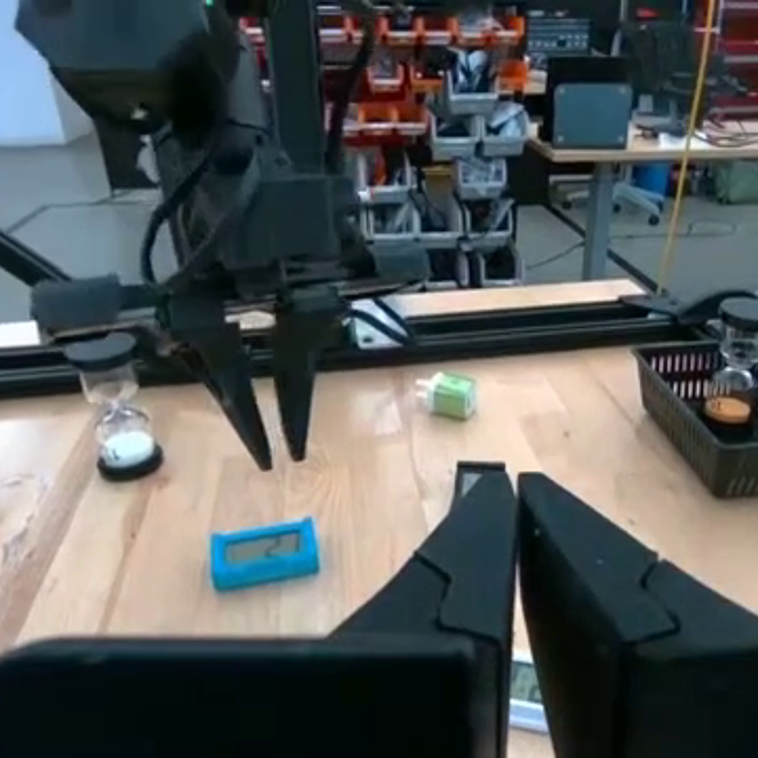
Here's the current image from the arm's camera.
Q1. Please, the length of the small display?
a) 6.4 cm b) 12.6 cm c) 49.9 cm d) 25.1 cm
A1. a

